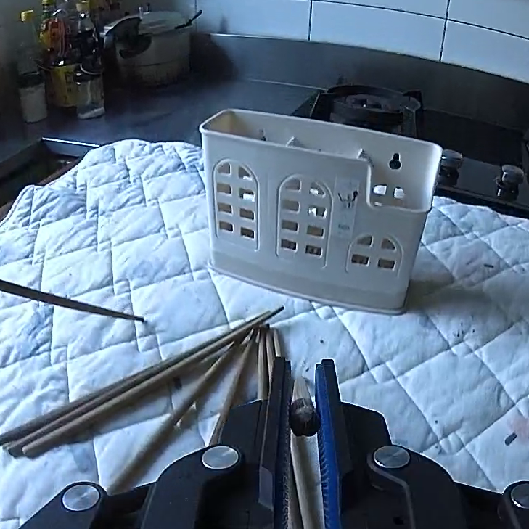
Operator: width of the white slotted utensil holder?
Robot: around 18.5 centimetres
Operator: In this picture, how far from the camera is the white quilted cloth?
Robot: around 33.6 centimetres
